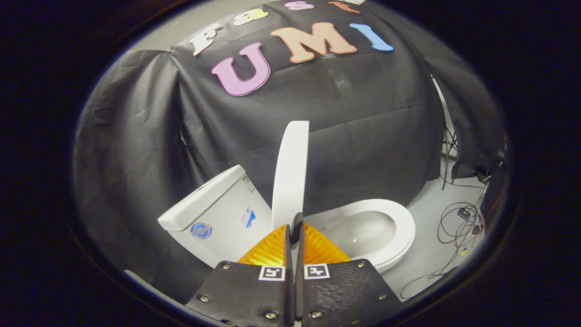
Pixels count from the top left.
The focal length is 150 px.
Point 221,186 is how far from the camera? 0.354 meters
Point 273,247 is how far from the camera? 0.097 meters
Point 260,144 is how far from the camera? 0.730 meters
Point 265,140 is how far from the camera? 0.719 meters
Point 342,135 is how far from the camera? 0.654 meters
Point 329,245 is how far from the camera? 0.098 meters
